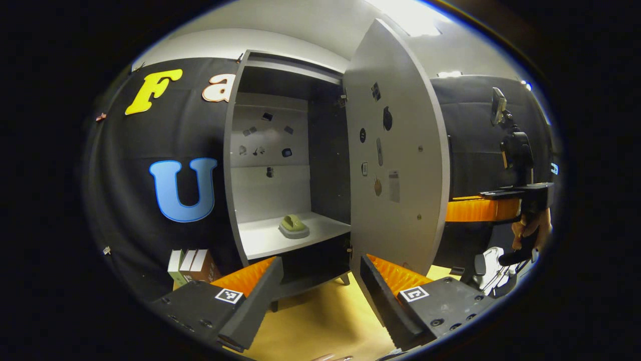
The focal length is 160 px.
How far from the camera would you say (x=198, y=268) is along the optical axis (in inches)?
11.73

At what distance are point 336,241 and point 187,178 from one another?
718 millimetres

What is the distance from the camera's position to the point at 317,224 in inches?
22.65

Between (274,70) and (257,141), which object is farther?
(257,141)

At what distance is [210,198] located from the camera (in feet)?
1.969

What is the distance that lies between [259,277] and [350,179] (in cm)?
42.4

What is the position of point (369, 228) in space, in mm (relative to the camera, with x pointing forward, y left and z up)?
(400, -137, -138)

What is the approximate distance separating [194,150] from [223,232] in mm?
449

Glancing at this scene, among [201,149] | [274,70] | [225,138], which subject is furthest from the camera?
[201,149]

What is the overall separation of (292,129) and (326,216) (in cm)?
46.9

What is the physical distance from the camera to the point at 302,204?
0.736 m

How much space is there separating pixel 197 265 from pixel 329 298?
48.6cm

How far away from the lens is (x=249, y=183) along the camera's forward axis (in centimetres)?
60.4

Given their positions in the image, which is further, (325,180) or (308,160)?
(308,160)

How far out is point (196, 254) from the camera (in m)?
0.371

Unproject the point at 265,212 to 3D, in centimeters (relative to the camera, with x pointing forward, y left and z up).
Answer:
(64.4, 22.6, -14.3)

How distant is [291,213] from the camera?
709mm

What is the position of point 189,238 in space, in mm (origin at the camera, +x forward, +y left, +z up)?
(516, 597, -292)

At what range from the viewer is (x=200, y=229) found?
56.1 cm

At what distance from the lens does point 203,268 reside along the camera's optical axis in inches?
12.51

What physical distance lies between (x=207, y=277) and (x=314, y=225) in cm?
42.9

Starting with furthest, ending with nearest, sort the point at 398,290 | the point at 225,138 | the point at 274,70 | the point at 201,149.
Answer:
the point at 201,149, the point at 274,70, the point at 225,138, the point at 398,290

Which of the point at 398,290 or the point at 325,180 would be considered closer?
the point at 398,290
